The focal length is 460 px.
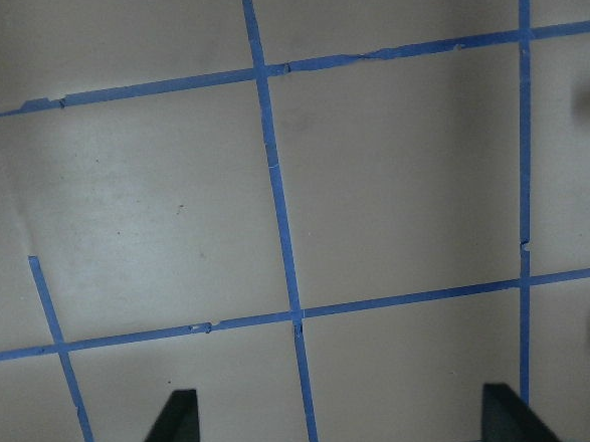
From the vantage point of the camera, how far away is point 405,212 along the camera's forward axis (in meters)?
0.455

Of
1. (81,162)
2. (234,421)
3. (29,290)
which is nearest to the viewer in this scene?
(81,162)

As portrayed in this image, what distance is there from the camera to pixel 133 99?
1.387 ft

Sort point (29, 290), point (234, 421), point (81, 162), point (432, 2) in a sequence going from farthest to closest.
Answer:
point (234, 421)
point (29, 290)
point (81, 162)
point (432, 2)

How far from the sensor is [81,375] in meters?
0.495

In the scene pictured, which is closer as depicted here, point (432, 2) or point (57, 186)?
point (432, 2)

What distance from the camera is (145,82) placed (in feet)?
1.375

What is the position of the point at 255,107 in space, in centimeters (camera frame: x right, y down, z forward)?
(-3.6, -10.3, 42.7)

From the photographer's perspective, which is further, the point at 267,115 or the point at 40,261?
the point at 40,261

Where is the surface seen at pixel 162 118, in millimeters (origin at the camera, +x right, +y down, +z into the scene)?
(-121, -94, 428)

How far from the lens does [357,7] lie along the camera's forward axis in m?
0.406

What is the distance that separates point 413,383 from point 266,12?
0.405 meters

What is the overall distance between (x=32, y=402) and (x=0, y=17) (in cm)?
38.4

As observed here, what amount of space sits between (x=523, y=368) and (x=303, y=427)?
253 millimetres

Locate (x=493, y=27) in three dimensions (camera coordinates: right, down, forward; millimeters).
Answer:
(177, -173, 411)

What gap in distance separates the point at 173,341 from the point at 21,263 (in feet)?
0.545

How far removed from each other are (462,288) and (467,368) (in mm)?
96

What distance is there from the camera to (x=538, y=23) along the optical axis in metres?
0.411

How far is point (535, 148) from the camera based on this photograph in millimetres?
440

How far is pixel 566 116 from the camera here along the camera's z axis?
433mm

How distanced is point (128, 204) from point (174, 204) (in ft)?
0.143

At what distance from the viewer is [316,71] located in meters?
0.419

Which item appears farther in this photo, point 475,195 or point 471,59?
point 475,195
